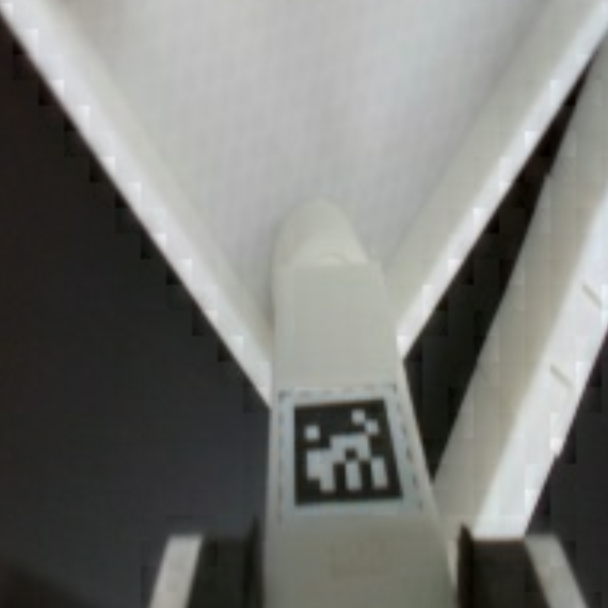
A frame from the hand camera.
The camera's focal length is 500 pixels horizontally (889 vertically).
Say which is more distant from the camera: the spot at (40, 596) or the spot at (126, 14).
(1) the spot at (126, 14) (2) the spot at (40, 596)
(2) the spot at (40, 596)
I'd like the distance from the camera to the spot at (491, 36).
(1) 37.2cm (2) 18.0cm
(2) 18.0cm
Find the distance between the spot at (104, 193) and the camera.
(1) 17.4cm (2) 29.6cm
(1) 17.4cm
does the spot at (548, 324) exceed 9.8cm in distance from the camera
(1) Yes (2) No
(1) Yes
